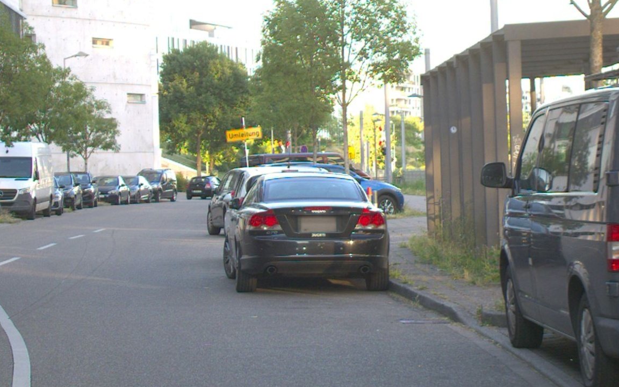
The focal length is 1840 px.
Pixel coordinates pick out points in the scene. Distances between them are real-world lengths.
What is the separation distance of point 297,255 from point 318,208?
1.91 ft

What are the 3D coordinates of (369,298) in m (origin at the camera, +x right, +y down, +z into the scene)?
(0.68, 1.17, 20.79)

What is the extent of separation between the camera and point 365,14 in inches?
1701

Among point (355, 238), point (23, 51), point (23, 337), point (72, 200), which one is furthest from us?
point (72, 200)

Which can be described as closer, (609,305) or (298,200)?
(609,305)

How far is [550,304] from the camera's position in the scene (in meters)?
12.9

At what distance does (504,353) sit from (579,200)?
2.94 metres

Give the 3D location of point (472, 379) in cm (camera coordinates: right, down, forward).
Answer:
(113, 127, 1275)

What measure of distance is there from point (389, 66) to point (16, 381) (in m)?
31.0

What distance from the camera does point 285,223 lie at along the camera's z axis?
20.9m

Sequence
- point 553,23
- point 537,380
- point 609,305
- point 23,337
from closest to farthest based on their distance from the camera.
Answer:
1. point 609,305
2. point 537,380
3. point 23,337
4. point 553,23

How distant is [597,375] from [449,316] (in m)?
6.55

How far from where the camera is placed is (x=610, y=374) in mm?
11231

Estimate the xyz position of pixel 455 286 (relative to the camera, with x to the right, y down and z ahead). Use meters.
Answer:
(1.60, 1.01, 20.21)

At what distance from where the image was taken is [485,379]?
12.8 m

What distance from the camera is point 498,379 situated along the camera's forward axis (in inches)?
500

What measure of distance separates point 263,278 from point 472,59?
4858mm

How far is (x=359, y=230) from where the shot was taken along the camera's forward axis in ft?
68.3

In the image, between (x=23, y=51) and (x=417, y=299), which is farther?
(x=23, y=51)

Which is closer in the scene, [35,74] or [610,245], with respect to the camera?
[610,245]

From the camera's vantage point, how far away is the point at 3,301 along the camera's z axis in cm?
2025

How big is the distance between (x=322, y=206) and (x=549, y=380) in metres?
8.42

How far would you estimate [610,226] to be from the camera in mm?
11017
